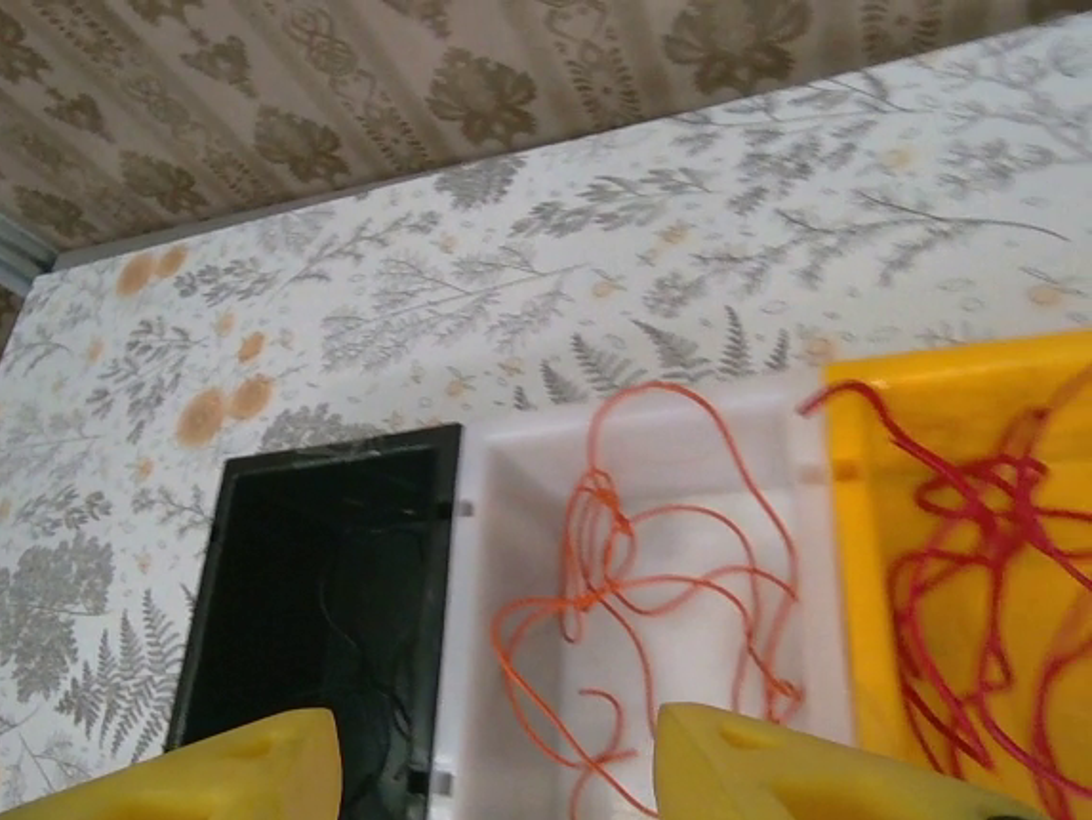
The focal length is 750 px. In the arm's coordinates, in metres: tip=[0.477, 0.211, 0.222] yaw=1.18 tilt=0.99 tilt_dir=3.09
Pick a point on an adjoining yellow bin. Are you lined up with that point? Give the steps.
Adjoining yellow bin: pixel (953, 399)
Where the gripper would land if lowered straight down: (762, 795)
Gap right in the image: about 0.081 m
Gap up in the image: about 0.097 m
Image right, in the arm's axes = (cos(yaw), sin(yaw)) = (cos(1.18), sin(1.18)) = (0.381, 0.925)
Image up, in the arm's axes = (-sin(yaw), cos(yaw)) = (-0.925, 0.381)
Move = gap right * image right + gap up * image up = 0.081 * (0.381, 0.925) + 0.097 * (-0.925, 0.381) = (-0.059, 0.112) m
Target = tip + move = (0.477, 0.211) + (-0.059, 0.112) = (0.418, 0.323) m
Length of the move = sqrt((-0.059)^2 + 0.112^2) = 0.127 m
Lined up (within 0.02 m)? 0.127 >= 0.02, so no
